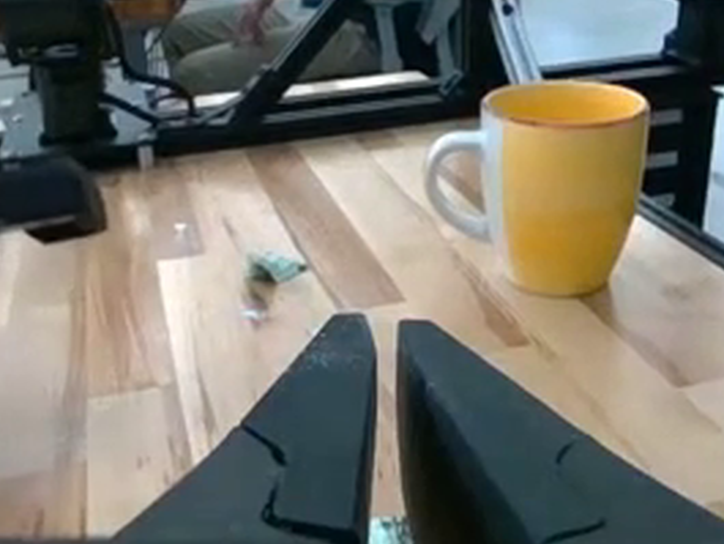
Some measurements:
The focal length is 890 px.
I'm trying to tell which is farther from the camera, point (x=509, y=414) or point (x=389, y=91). Point (x=389, y=91)
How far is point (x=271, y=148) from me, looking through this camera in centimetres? 74.3 centimeters
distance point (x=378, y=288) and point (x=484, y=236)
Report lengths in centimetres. 8.5 centimeters
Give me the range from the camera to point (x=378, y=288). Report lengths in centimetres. 51.6 centimeters
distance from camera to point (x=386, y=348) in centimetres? 44.6 centimeters
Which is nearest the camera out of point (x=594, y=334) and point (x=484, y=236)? Point (x=594, y=334)
